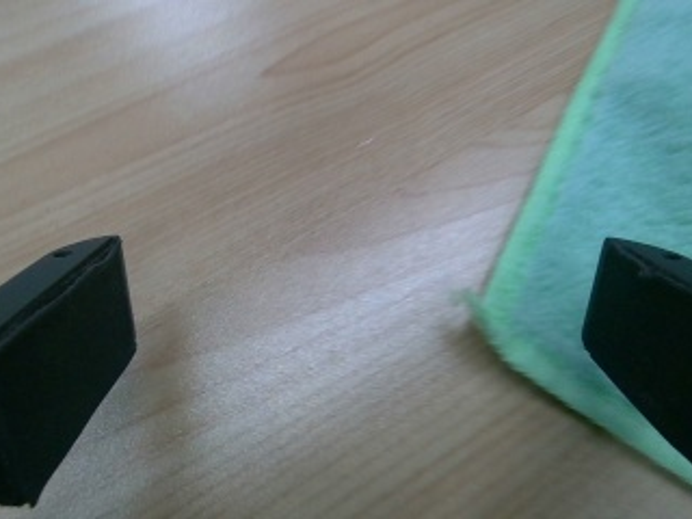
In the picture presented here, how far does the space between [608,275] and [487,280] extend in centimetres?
3.5

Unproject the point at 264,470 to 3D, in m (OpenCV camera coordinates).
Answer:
(-0.017, 0.043, 0.096)

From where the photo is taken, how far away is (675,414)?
0.072 m

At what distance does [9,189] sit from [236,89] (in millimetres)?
67

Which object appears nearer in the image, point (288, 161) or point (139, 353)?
point (139, 353)

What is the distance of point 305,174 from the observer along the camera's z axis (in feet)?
0.412

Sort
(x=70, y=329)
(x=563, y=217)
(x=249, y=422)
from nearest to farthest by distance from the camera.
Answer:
(x=70, y=329)
(x=249, y=422)
(x=563, y=217)

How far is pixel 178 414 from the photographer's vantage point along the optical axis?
99 millimetres

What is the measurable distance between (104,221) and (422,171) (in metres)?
0.084

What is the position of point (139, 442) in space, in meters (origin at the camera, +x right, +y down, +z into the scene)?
(-0.043, 0.038, 0.096)

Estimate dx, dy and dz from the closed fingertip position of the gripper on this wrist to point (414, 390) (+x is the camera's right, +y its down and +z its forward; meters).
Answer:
(0.009, 0.027, -0.008)

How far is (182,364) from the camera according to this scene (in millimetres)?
103

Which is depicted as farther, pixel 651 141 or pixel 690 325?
pixel 651 141

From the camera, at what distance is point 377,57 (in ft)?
0.473

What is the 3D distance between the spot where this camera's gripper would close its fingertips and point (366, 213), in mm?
17

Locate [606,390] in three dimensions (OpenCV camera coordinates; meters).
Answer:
(0.058, 0.029, 0.106)

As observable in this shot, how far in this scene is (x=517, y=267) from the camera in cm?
11.8

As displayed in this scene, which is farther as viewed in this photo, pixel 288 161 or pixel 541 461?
pixel 288 161

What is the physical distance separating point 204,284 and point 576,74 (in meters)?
0.126

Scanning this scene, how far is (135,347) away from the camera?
0.087m

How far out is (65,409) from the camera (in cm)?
6.6

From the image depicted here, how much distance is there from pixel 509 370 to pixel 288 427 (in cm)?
5.1

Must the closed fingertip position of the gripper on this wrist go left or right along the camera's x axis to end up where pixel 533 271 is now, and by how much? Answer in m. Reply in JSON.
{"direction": "right", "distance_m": 0.040}

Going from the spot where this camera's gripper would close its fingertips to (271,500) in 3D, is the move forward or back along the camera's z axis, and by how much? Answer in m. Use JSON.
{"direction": "back", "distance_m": 0.018}

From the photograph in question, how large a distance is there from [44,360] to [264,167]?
7.7cm

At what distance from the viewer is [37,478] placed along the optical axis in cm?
6.1

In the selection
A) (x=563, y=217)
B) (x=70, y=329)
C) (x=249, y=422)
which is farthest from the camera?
(x=563, y=217)
